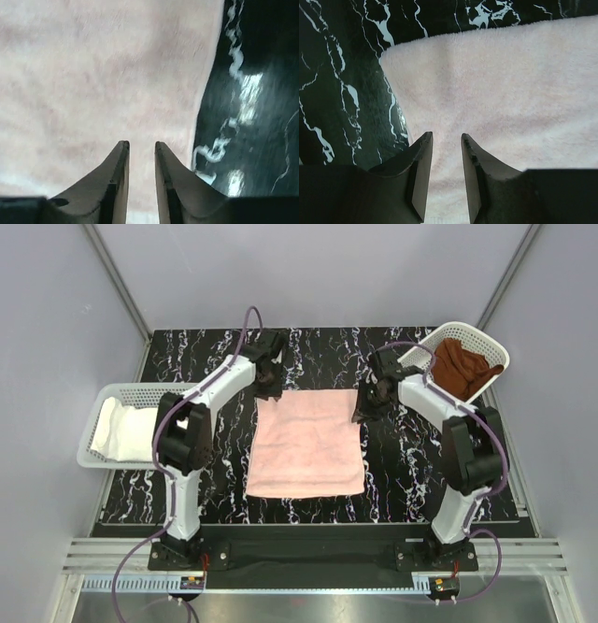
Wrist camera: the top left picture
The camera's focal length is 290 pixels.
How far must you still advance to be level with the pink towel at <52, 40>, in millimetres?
That'd be 92mm.
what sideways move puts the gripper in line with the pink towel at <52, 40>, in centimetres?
Looks like 6.4cm left.
